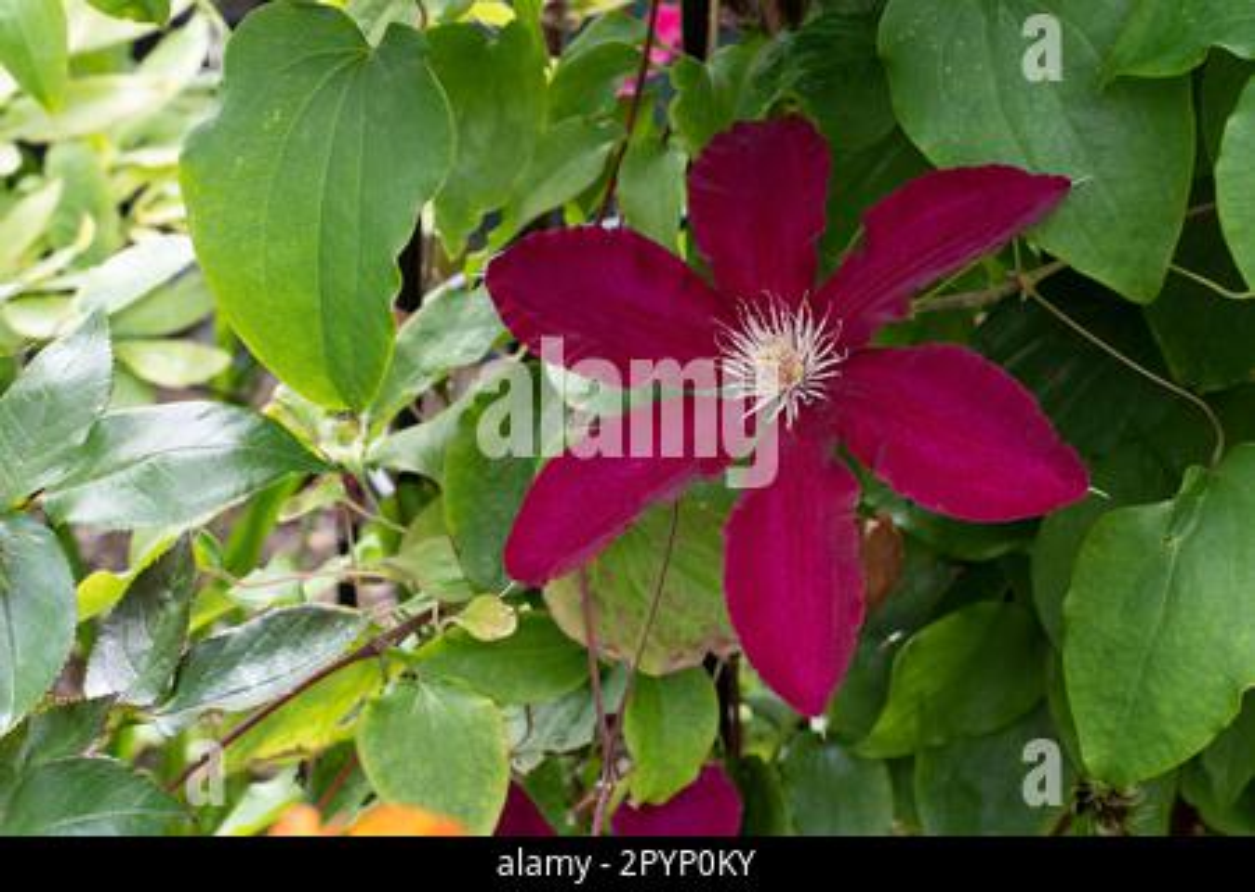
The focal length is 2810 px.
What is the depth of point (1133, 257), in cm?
60.0
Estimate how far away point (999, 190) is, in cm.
60.0
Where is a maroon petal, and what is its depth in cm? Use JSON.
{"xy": [799, 575], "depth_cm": 61.5}
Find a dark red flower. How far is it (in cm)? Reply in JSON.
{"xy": [790, 380], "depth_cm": 64.1}
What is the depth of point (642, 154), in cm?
71.1
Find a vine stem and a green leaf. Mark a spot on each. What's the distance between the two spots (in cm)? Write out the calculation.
Vine stem: at (631, 678), depth ≈ 69.4 cm
Green leaf: at (174, 466), depth ≈ 64.1 cm
Gap across the image ≈ 11.7 cm
Depth gap = 69.4 - 64.1 = 5.3 cm
Total distance = √(gap across the image² + depth gap²) = √(11.7² + 5.3²) = 12.8 cm
